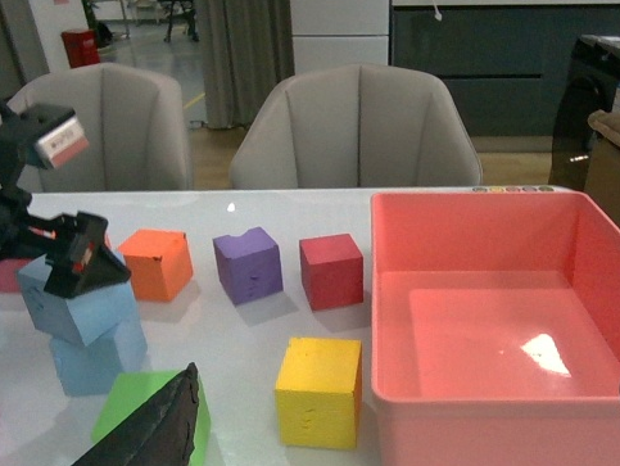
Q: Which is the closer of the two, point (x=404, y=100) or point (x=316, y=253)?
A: Point (x=316, y=253)
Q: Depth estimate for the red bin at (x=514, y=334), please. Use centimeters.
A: Around 50.4 centimeters
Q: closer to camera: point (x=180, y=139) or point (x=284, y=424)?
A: Point (x=284, y=424)
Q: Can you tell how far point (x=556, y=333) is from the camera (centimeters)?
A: Around 50.0 centimeters
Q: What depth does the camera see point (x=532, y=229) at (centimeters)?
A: Around 58.1 centimeters
